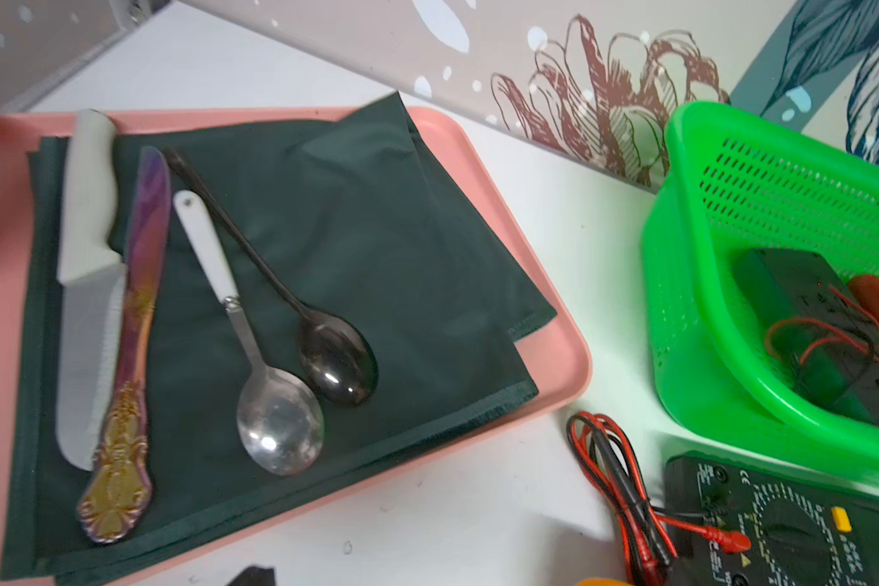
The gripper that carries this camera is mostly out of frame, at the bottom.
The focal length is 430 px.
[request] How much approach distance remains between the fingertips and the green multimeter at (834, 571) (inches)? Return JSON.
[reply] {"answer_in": 3.9}
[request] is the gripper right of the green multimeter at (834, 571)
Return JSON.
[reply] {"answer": false}
